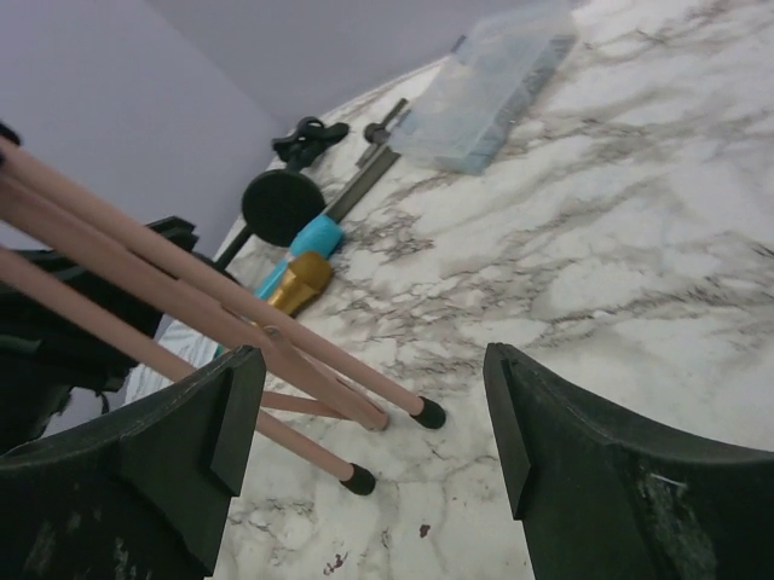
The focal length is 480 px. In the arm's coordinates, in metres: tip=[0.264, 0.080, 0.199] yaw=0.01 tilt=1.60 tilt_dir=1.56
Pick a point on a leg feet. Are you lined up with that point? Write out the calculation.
Leg feet: at (429, 415)
Spot straight below the gripper: (593, 510)
Gap right in the picture ~ -0.092 m
Gap up in the picture ~ 0.081 m
Picture right, in the arm's axes = (cos(yaw), sin(yaw)) = (cos(0.01), sin(0.01)) = (1.000, 0.010)
Picture up, in the arm's axes = (-sin(yaw), cos(yaw)) = (-0.010, 1.000)
Move = gap right * picture right + gap up * picture up = -0.092 * (1.000, 0.010) + 0.081 * (-0.010, 1.000) = (-0.093, 0.080) m
Goal = tip + move = (0.264, 0.080) + (-0.093, 0.080) = (0.171, 0.160) m
Length of the move = sqrt((-0.093)**2 + 0.080**2) = 0.123 m
Lined up (within 0.02 m)? 0.123 >= 0.02, so no
